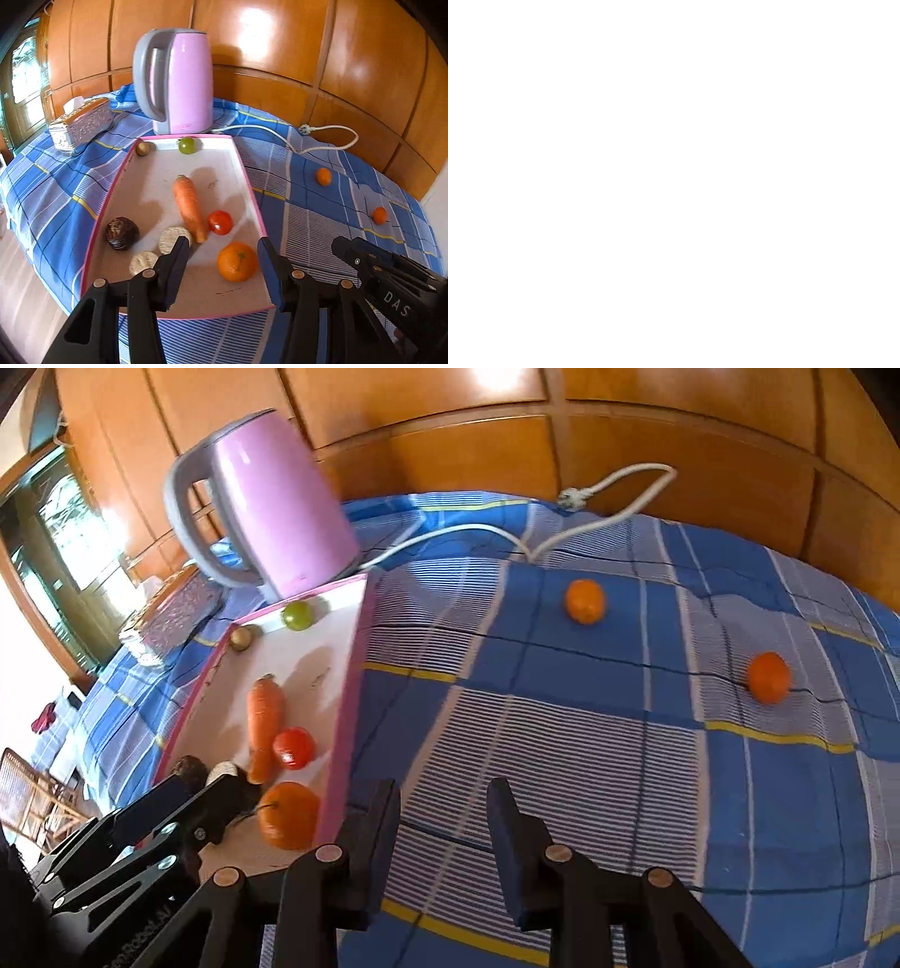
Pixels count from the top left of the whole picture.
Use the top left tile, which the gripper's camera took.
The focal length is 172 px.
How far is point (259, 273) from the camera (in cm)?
16.9
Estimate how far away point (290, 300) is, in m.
0.062
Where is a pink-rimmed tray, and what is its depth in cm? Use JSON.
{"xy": [246, 185], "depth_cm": 22.9}
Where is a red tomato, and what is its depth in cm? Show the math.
Pixel: (220, 222)
Edge pixels: (217, 210), (223, 235)
Size in the image = √((223 − 217)² + (235 − 210)²) = 26 px
Physical size ≈ 2.9 cm
Depth = focal length × physical size / size in the image = 172 × 2.9 / 26 = 19.2 cm
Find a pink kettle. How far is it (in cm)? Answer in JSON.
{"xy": [173, 81], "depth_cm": 25.3}
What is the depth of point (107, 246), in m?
0.161
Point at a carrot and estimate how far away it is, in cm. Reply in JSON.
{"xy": [188, 205], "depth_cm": 19.6}
